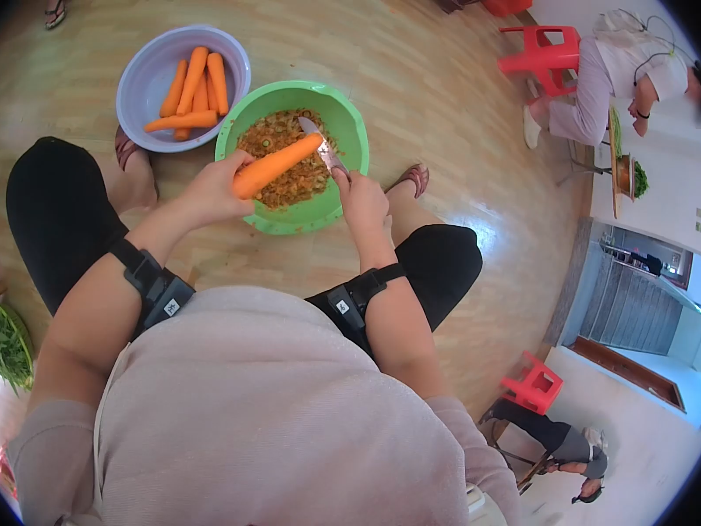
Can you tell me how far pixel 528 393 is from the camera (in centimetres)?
162.0

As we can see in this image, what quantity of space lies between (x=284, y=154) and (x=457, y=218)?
0.811 meters

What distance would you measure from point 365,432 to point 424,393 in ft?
0.638

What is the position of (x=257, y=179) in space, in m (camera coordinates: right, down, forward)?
(-0.119, -0.107, 0.323)

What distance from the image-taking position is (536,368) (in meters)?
1.722

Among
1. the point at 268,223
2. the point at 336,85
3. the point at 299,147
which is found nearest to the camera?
the point at 299,147

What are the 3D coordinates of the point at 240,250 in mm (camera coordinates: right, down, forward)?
(-276, -32, 642)

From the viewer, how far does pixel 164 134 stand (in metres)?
0.449

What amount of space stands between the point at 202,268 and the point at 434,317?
21.31 inches

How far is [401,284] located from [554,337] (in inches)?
101.35

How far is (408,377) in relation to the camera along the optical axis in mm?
318

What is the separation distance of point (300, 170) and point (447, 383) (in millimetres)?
1330

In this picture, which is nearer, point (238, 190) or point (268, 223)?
point (238, 190)

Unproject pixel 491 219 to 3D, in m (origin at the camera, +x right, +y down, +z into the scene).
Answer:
(0.633, -0.192, 1.078)

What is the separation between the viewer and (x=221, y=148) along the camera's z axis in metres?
0.452

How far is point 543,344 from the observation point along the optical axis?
1943mm

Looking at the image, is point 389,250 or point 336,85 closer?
point 389,250

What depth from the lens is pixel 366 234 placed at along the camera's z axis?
380 mm

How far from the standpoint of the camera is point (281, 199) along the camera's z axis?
636 millimetres

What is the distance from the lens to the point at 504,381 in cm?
172.4

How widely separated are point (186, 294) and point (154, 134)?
1.450 feet

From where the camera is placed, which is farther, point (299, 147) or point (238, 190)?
point (299, 147)

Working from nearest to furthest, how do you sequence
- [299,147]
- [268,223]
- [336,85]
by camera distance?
[299,147]
[268,223]
[336,85]
